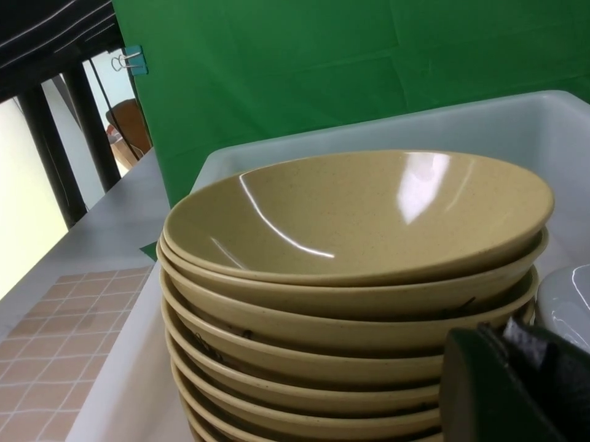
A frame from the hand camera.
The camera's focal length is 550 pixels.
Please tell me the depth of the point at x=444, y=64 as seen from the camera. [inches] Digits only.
25.4
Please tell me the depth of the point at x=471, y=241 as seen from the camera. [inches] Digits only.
13.6
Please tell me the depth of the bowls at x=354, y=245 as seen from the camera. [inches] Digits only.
15.7
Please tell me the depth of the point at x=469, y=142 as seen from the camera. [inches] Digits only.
25.7
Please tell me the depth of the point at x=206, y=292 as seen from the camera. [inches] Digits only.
10.0
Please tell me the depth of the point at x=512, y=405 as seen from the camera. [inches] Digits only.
3.5
